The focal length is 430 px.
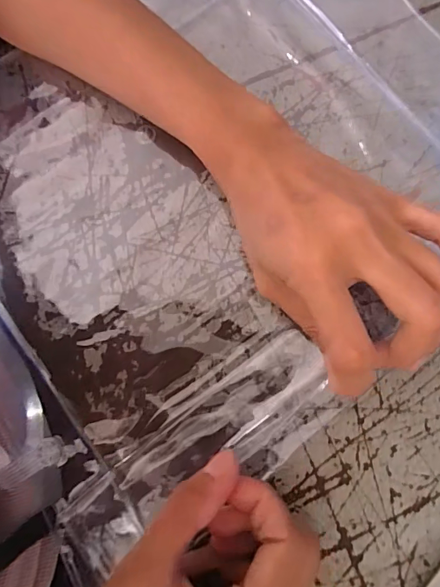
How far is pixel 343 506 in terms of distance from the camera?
0.204 meters

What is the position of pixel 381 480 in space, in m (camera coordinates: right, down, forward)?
(0.079, 0.088, 0.203)

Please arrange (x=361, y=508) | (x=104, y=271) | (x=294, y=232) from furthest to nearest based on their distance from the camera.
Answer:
(x=104, y=271) → (x=361, y=508) → (x=294, y=232)

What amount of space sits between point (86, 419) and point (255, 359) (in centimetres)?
8.7

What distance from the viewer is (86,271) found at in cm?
23.5

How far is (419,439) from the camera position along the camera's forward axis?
0.203 m

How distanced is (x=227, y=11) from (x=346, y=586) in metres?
0.314

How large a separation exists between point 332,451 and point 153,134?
195 mm

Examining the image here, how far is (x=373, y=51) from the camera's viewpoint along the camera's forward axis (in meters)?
0.234

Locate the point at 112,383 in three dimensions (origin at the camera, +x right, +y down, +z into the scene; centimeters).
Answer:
(-5.1, 4.3, 22.6)

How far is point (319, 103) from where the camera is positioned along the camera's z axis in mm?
232

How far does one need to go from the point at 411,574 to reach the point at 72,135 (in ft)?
0.927

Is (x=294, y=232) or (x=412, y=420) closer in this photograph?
(x=294, y=232)

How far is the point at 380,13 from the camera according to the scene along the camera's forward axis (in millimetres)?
234

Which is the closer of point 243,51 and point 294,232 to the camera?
point 294,232

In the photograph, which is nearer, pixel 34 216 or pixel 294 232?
pixel 294 232

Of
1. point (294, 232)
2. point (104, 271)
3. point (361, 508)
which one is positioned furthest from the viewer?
point (104, 271)

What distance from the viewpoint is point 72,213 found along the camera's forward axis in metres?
0.241

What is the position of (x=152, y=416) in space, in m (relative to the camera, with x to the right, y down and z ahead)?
(-0.031, 0.058, 0.221)

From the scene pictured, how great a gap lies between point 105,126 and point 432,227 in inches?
7.34

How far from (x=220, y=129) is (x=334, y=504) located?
0.187 m

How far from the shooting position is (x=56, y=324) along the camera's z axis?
0.768 ft

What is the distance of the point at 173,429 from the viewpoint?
0.715ft
